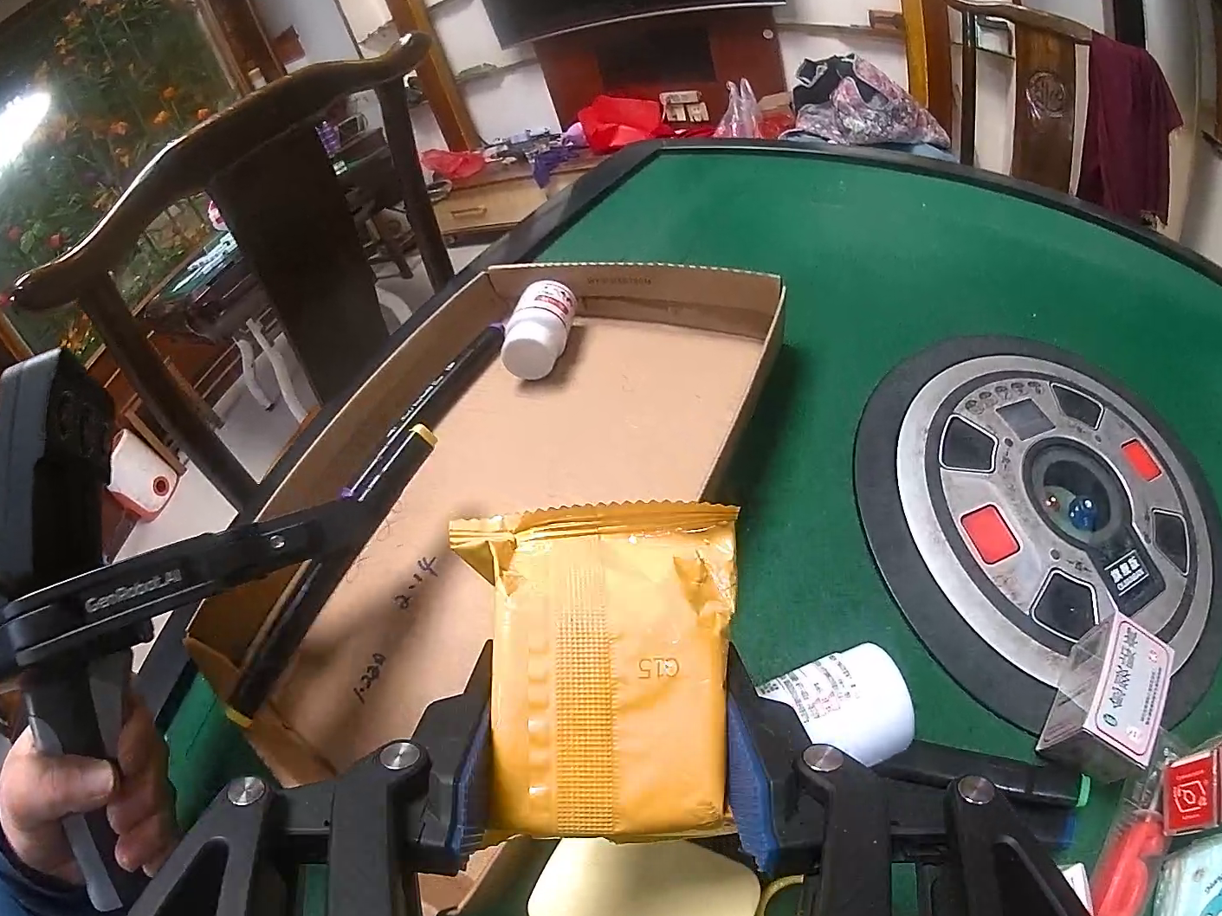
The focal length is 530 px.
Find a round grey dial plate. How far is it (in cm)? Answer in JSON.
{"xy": [1056, 517], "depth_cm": 17.3}
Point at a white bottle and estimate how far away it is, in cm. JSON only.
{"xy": [856, 698], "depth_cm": 12.0}
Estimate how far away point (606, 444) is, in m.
0.252
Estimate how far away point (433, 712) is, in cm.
8.9
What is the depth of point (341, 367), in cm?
47.1
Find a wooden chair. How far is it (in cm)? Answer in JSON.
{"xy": [267, 179], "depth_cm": 29.8}
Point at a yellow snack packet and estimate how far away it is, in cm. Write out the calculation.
Position in the image: (614, 664)
Opposite edges: (491, 675), (726, 668)
Size in the image = sqrt((726 - 491)^2 + (675 - 668)^2) = 235 px
Real size: about 4.4 cm
Depth = focal length * real size / size in the image = 530 * 4.4 / 235 = 9.9 cm
